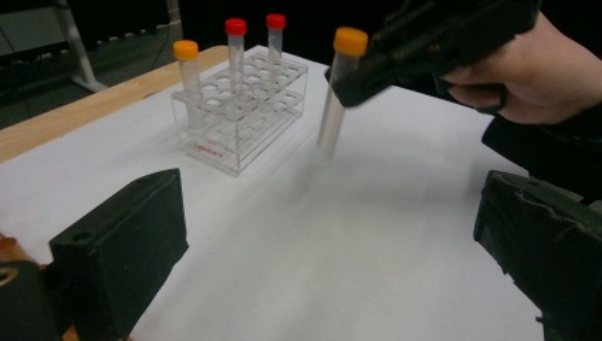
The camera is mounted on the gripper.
Give me the range from the camera to the spot at 56,230. (in meters) No need to be exact. Tell me briefly.
0.26m or so.

Estimate the camera's range to the spot at 101,41. (in meters) No need to be exact. Tell me briefly.
Close to 2.02m.

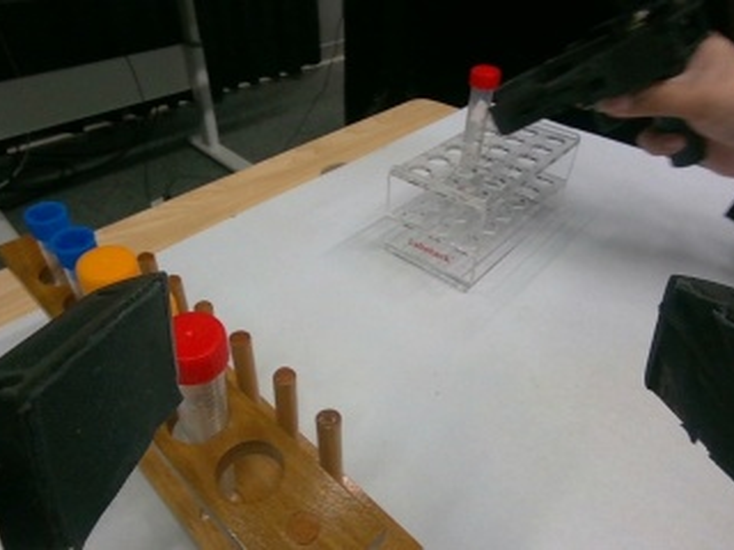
Give me the range from the camera to the spot at 74,393. (in meters) No need to be exact. Tell me briefly.
0.06m or so.

Estimate the camera's range to the spot at 79,79. (in meters) No need to be exact. Tell me briefly.
Close to 1.48m.

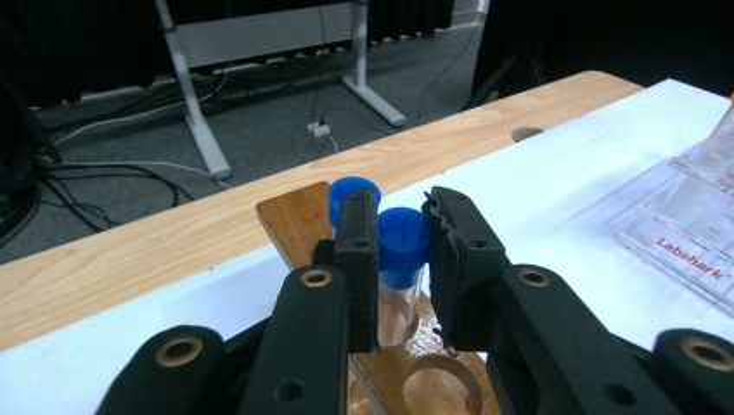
Give me the range from the camera to the spot at 471,258. (in meters) No need to be exact. Tell me briefly.
0.07m or so.

Estimate the camera's range to the spot at 64,108. (in meters) No need to be exact. Tell me briefly.
Close to 1.61m.

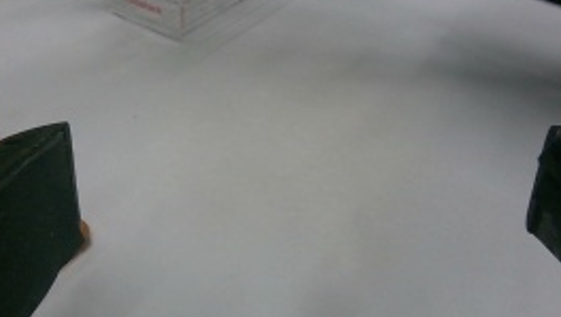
Give me the range from the camera to the spot at 432,179. (in meters) No need to be exact. Tell me briefly.
0.28m or so.

Estimate the camera's range to the spot at 75,315. (in meters) No need to be exact. Tell me briefly.
Close to 0.19m.

